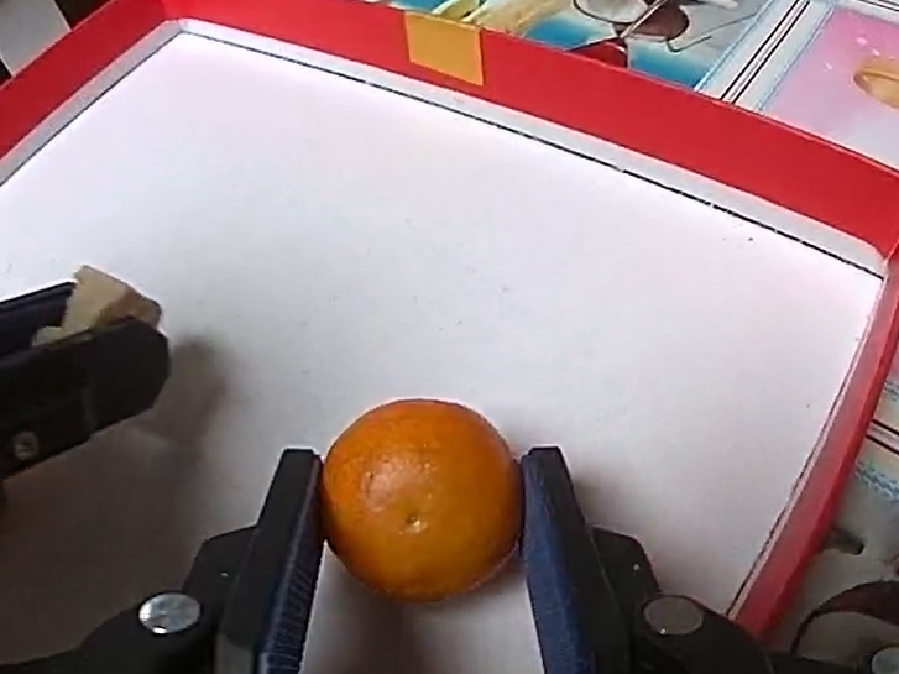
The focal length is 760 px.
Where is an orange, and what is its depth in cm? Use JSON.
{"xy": [421, 485], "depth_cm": 10.6}
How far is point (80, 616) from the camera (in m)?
0.126
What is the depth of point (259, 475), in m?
0.139
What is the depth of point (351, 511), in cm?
10.8
